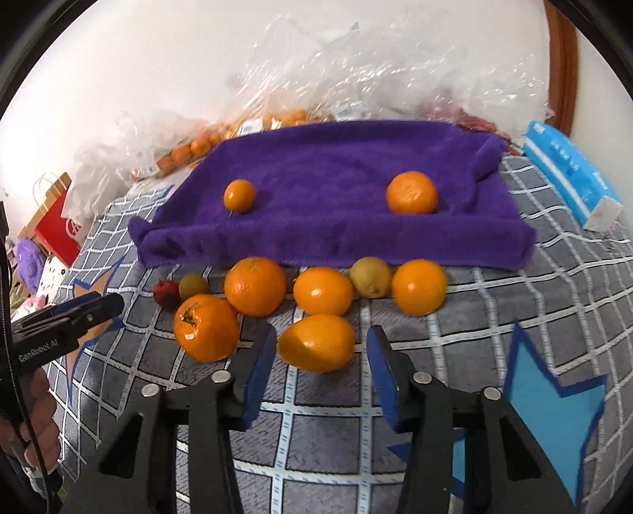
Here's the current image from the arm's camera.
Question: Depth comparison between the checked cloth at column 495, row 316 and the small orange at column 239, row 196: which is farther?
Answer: the small orange

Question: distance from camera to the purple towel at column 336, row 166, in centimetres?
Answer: 25.8 cm

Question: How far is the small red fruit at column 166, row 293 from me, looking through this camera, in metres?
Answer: 0.167 m

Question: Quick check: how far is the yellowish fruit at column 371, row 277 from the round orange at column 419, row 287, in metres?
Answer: 0.030 m

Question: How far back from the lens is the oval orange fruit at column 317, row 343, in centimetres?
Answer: 11.8 cm

